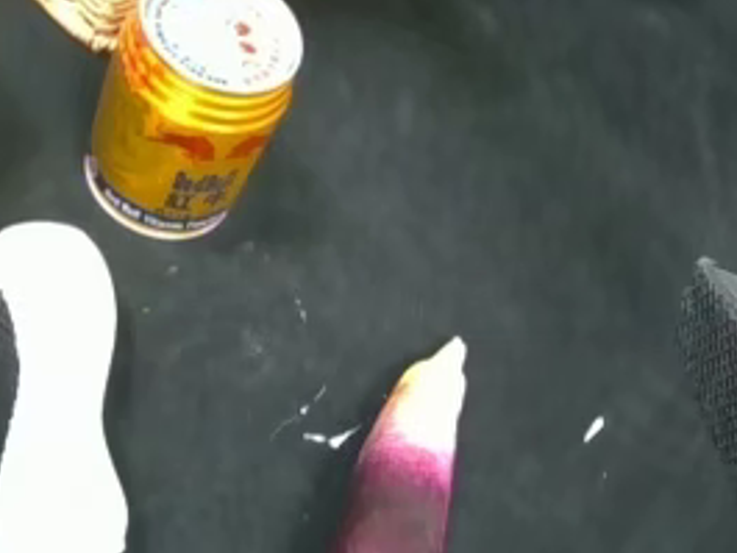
Prompt: What depth does the camera see the spot at pixel (x=40, y=4) at?
Response: about 0.389 m

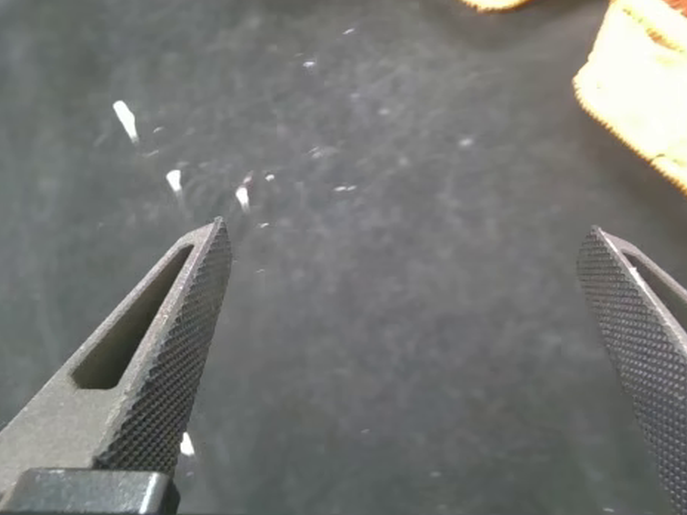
Prompt: What depth does the camera see the spot at pixel (x=311, y=98) at?
Response: about 0.302 m

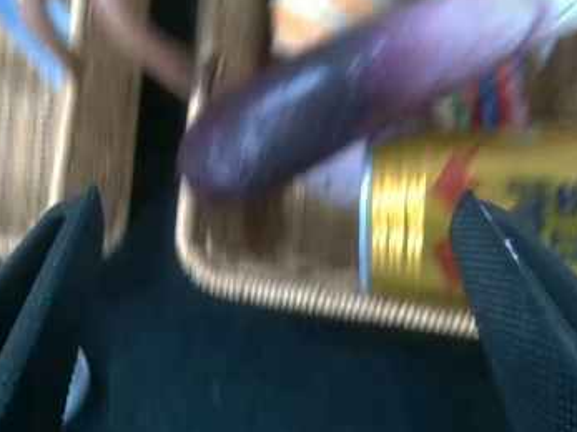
Prompt: What depth does the camera see the spot at pixel (x=150, y=284) at?
Response: about 0.320 m

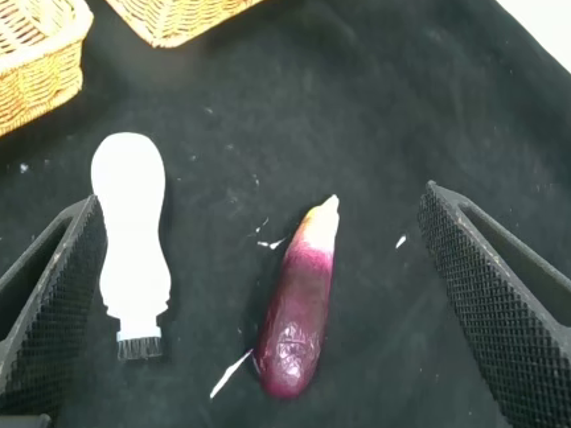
Prompt: What depth does the camera see the spot at pixel (x=518, y=379) at?
Response: about 0.094 m

